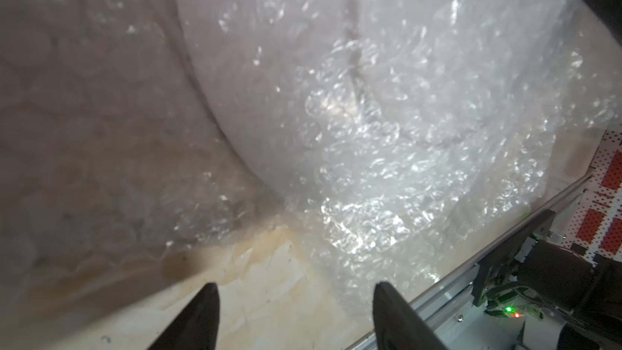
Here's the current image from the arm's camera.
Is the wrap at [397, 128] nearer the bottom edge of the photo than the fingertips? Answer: no
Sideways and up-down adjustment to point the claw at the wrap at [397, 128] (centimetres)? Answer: 4.3 centimeters to the right / 5.0 centimeters up
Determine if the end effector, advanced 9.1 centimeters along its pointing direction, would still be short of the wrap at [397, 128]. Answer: no
